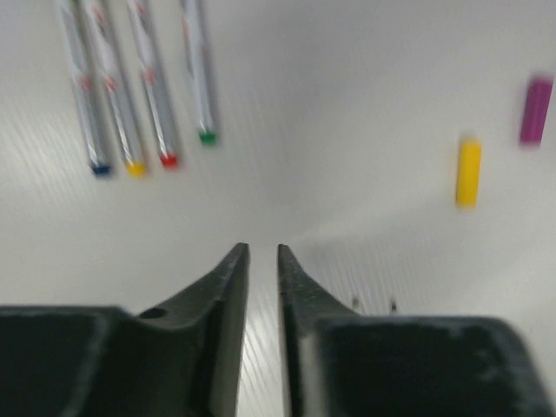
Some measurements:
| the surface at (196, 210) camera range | 8.1 in |
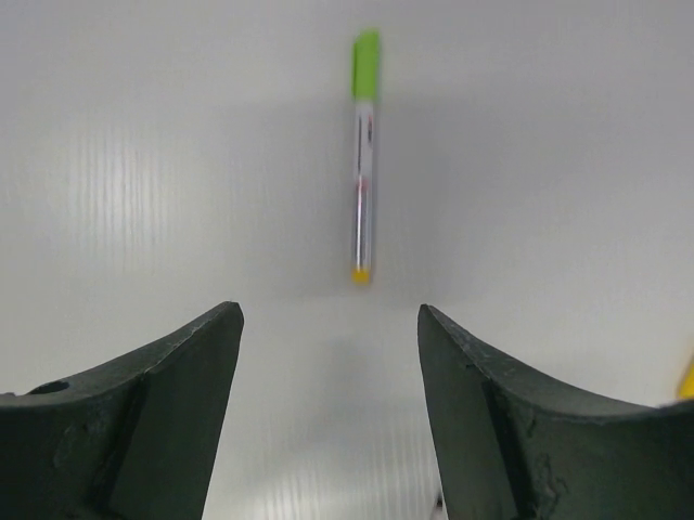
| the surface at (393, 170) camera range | 9.5 in |
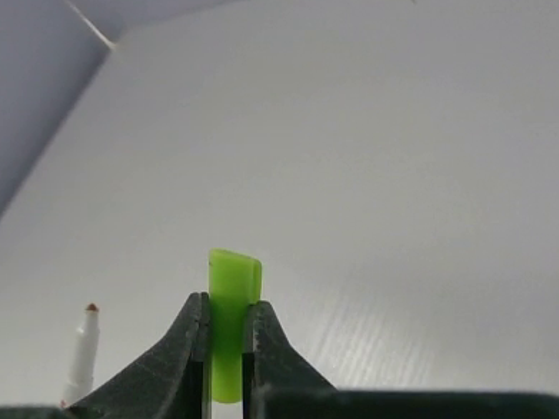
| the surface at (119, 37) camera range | 34.3 in |
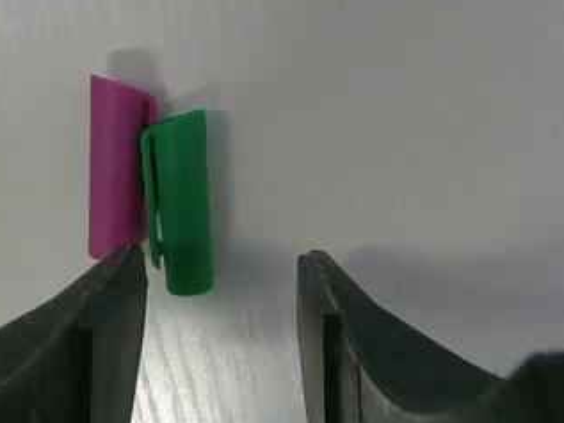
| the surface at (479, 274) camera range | 6.5 in |
